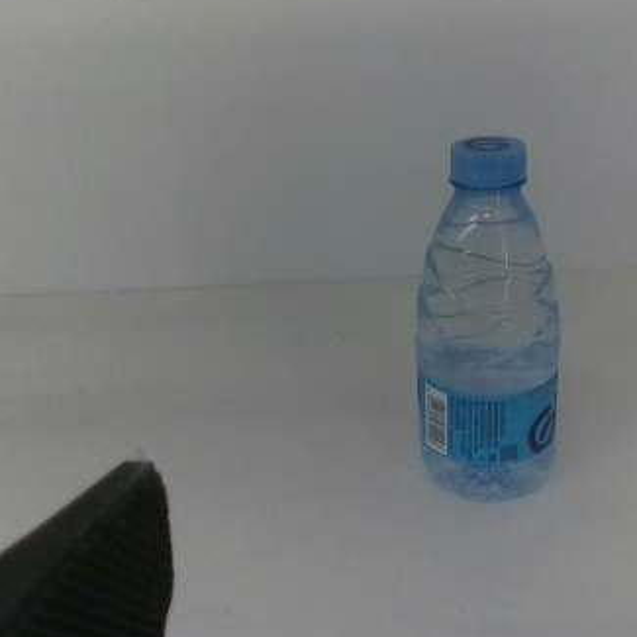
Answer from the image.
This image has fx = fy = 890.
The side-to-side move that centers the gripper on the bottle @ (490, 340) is 4 centimeters right.
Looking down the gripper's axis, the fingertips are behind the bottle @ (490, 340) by 26 centimeters.
